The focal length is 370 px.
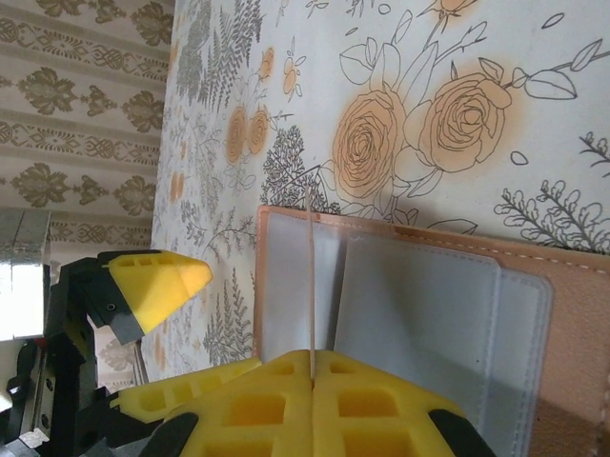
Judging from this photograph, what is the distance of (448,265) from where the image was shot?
3.80 inches

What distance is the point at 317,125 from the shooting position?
16.3 cm

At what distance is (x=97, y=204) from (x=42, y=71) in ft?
0.682

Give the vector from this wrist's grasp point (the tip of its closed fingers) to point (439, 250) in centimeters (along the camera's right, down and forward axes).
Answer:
(3.4, -3.0, 0.6)

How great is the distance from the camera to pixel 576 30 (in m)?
0.076

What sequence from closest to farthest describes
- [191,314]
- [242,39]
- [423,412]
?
[423,412]
[242,39]
[191,314]

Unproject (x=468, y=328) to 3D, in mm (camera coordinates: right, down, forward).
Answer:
(39, 24, 89)

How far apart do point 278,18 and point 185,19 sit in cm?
32.3

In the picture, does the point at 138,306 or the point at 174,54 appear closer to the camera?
the point at 138,306

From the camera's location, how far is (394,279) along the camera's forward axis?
0.372 ft

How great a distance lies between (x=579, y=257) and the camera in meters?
0.070

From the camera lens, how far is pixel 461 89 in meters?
0.100

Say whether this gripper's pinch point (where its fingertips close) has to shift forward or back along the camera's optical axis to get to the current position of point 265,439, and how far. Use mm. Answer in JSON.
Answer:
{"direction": "back", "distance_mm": 34}

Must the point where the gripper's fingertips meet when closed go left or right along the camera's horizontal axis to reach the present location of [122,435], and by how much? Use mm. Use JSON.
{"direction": "left", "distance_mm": 68}

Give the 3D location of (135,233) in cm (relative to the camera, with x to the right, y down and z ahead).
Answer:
(-29.8, 1.0, 64.2)

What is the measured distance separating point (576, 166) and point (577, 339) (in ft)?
0.112

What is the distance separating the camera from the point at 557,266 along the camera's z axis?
0.074 meters

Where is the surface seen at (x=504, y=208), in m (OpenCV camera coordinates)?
(0.046, -0.005, 0.087)

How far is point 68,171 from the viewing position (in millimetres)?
581

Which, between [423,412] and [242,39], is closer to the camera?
[423,412]

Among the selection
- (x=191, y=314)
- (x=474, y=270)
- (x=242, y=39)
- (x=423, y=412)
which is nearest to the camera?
(x=423, y=412)

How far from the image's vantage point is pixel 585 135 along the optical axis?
0.073m

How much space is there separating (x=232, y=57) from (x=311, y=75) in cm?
13.7

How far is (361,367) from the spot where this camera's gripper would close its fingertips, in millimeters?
18

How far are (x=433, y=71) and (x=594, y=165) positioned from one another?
5.3cm

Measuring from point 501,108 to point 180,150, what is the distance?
39.0cm

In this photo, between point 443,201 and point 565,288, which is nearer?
point 565,288
